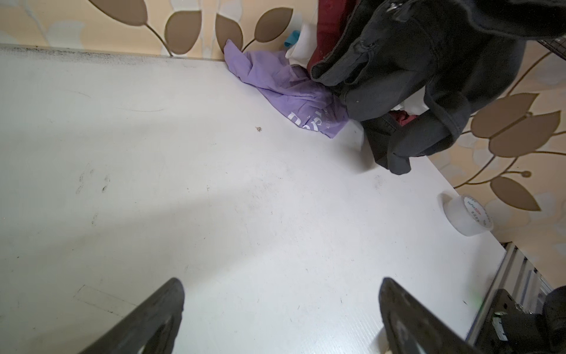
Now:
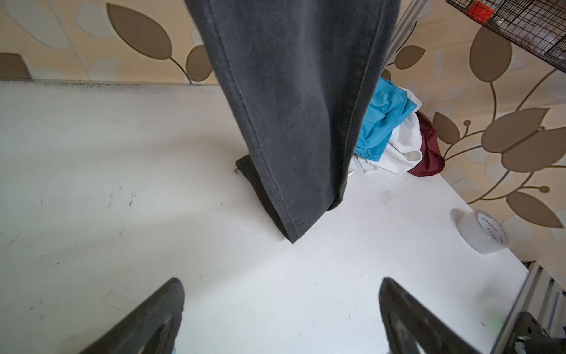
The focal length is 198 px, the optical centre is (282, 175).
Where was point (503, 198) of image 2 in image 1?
[487, 183]
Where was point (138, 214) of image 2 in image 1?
[114, 201]
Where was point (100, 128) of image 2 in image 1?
[64, 103]
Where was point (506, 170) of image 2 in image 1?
[492, 155]
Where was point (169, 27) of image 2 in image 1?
out of view
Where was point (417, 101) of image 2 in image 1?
hidden
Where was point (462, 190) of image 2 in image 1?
[449, 174]
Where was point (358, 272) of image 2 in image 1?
[350, 257]
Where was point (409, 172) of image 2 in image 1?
hidden
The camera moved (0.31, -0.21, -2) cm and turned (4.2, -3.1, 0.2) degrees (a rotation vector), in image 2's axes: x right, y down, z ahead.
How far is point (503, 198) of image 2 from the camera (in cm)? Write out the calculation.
Same point in image 1: (487, 183)
Lens distortion: small
With the camera's turn undone = (487, 183) rotated by (-4.2, 3.1, -0.2) degrees = (512, 198)
Parallax in x = 512 - 503 = 9 px, too small to triangulate
Estimated depth ≈ 56.5 cm
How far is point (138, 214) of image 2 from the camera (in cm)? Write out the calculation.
Same point in image 1: (114, 201)
Lens distortion: small
With the camera's turn undone = (114, 201) rotated by (-4.2, 3.1, -0.2) degrees = (130, 215)
Parallax in x = 130 - 138 = -8 px, too small to triangulate
Estimated depth ≈ 28.4 cm
